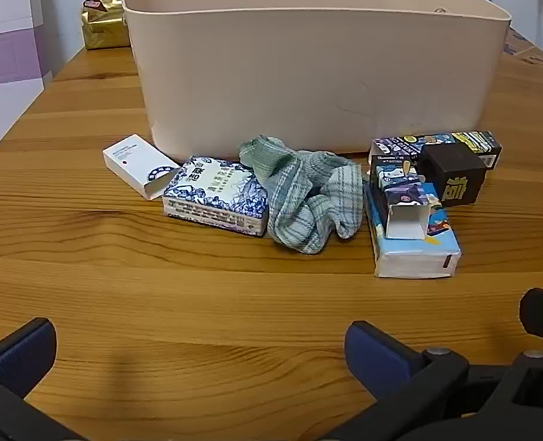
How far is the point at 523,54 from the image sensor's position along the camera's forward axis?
577 mm

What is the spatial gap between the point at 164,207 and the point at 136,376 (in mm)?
110

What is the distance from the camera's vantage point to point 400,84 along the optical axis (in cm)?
28.3

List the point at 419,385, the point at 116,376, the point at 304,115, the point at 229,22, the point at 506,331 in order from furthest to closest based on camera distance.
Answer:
the point at 304,115 > the point at 229,22 > the point at 506,331 > the point at 116,376 > the point at 419,385

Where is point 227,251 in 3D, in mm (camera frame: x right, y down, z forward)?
(-25, 18, 251)

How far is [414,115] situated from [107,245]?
0.747 ft

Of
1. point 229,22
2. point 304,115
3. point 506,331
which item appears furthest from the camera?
point 304,115

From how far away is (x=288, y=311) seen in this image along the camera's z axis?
0.221 meters

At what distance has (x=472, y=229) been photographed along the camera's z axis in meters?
0.272

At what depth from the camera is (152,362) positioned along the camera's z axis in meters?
0.194

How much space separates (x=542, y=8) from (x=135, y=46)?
32.31 inches

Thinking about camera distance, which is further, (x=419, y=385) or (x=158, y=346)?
(x=158, y=346)

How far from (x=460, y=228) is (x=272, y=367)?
0.158 meters

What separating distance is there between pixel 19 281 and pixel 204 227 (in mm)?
116

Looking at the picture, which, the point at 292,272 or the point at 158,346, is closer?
the point at 158,346

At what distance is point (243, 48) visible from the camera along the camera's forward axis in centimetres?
24.7

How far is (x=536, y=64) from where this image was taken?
54.6cm

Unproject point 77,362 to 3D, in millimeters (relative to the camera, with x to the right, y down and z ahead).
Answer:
(-91, 69, 190)

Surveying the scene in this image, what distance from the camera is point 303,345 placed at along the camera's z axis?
0.676ft

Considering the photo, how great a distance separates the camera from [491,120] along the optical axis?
392 millimetres

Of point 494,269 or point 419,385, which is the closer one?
point 419,385

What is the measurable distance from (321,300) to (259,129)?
0.125 m

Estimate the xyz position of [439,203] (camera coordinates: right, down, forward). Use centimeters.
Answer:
(10.2, -1.0, 25.4)
